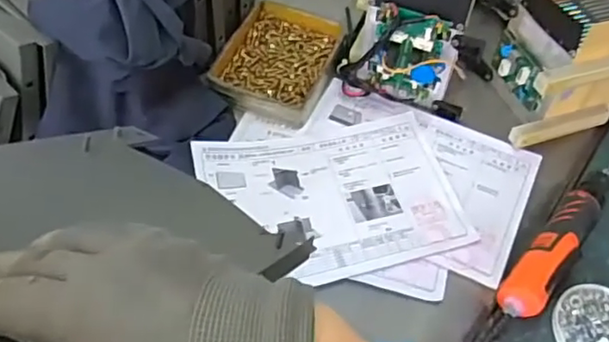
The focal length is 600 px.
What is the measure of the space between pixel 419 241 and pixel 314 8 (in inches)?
21.91

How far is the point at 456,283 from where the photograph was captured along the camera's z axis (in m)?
0.65

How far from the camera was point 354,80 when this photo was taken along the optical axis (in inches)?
32.23

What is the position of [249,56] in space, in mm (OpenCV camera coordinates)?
(-78, -163, 844)

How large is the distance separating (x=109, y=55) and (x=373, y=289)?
1.204 feet

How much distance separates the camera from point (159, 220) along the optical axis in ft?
1.72

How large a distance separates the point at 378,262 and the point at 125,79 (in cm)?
34.1

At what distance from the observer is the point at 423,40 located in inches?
28.38

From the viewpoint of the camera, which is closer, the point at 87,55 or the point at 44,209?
the point at 44,209

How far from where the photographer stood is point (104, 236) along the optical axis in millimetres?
300

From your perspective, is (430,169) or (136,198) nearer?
(136,198)

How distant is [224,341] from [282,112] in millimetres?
554

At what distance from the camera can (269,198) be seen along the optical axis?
28.01 inches

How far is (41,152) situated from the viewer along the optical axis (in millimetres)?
497

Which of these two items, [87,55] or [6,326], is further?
[87,55]

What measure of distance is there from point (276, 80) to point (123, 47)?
25.6cm

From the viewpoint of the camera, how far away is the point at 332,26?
2.853ft

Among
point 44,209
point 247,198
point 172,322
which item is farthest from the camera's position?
point 247,198

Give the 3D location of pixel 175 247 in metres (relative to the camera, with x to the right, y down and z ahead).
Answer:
(-0.061, 0.036, 0.289)

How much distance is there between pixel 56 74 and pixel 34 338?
0.46 m

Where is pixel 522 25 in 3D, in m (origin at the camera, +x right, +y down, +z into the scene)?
(0.290, -0.194, 0.772)

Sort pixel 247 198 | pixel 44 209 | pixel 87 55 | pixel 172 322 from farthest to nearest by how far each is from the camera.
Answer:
pixel 247 198
pixel 87 55
pixel 44 209
pixel 172 322

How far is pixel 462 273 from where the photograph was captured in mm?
651
